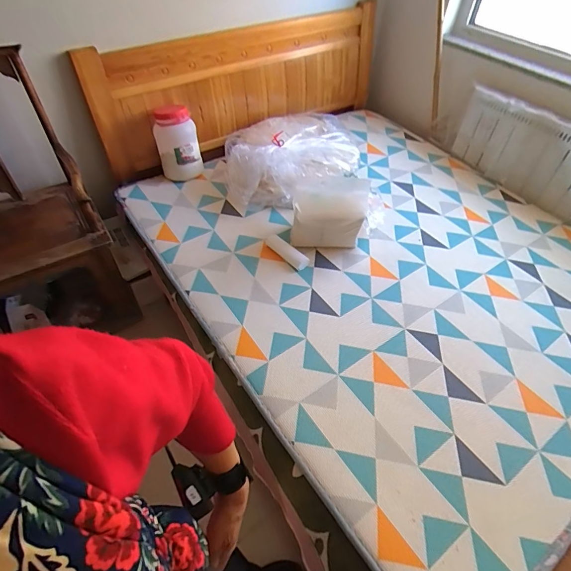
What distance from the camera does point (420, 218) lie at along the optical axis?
5.044 feet

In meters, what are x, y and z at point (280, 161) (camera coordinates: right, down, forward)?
(-0.020, -0.486, 1.485)

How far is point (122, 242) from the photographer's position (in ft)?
5.451

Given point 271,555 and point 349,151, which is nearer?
point 271,555

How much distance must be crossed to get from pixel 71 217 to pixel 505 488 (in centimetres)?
158.8

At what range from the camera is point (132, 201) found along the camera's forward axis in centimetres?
156.1

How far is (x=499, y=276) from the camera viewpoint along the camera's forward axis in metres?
1.323

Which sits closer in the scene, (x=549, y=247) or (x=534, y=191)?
(x=549, y=247)

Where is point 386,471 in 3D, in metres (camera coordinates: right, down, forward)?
(0.243, 0.448, 0.914)

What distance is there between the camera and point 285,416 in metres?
1.015

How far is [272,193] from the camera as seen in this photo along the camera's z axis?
1.552 m

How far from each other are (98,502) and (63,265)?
4.366 feet

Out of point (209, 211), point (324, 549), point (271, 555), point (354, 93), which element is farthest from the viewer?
point (354, 93)

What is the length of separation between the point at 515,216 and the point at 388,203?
1.692ft

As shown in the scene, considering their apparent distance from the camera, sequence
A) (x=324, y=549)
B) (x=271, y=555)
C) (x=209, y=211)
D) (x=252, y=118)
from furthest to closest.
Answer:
(x=252, y=118)
(x=209, y=211)
(x=271, y=555)
(x=324, y=549)

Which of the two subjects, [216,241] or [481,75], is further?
[481,75]

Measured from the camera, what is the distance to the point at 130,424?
0.820 ft

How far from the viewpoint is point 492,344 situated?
3.747 feet

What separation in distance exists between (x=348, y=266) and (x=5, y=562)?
4.166 feet

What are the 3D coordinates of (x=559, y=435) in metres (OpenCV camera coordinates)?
(0.700, 0.382, 0.967)

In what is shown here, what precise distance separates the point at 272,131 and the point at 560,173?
1.217 meters

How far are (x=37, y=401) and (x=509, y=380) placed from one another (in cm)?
118.4

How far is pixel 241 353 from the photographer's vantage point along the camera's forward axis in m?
1.132
